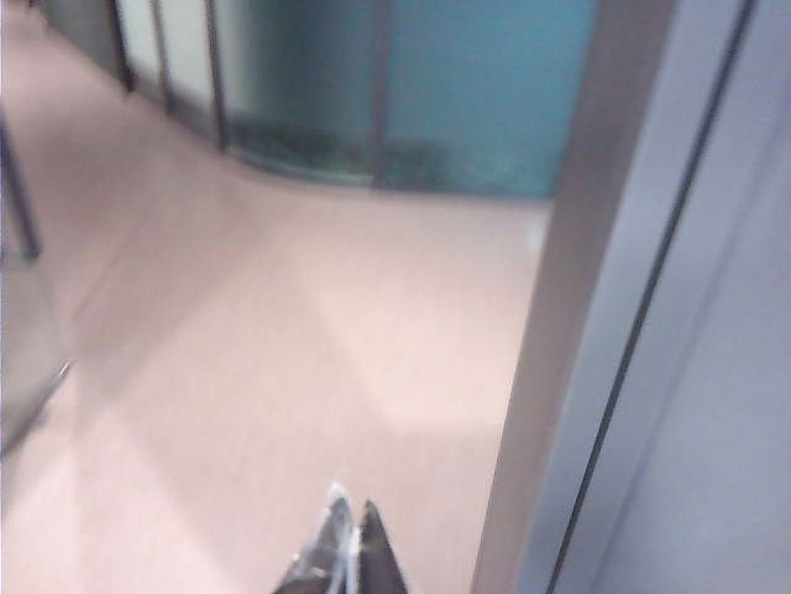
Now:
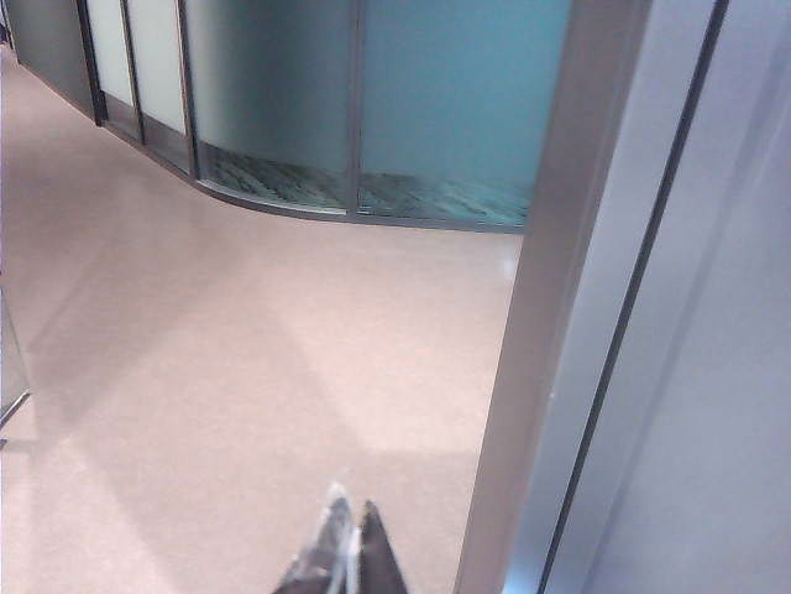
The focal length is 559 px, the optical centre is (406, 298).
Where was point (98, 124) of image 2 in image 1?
[127, 94]
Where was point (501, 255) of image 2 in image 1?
[528, 224]
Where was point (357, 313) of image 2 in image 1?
[383, 286]
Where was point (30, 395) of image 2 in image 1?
[72, 366]
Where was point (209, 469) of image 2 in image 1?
[242, 439]
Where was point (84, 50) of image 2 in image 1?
[111, 19]
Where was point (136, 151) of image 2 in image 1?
[165, 121]
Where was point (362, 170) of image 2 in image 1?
[389, 141]
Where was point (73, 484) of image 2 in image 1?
[116, 452]
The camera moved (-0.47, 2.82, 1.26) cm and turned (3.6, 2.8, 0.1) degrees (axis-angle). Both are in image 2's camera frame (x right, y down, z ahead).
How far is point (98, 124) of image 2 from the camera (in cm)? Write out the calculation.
In image 1: (127, 94)
Lens distortion: small
Corrected for the turn = (127, 94) rotated by (-3.6, -2.8, -0.1) degrees = (98, 129)
Disparity in y = 129 - 124 = 5 px, too small to triangulate
Depth ≈ 343.8 cm
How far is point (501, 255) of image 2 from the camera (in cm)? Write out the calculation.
In image 1: (528, 224)
Lens distortion: small
Corrected for the turn = (528, 224) rotated by (-3.6, -2.8, -0.1) degrees = (499, 260)
Disparity in y = 260 - 255 = 5 px, too small to triangulate
Depth ≈ 241.4 cm
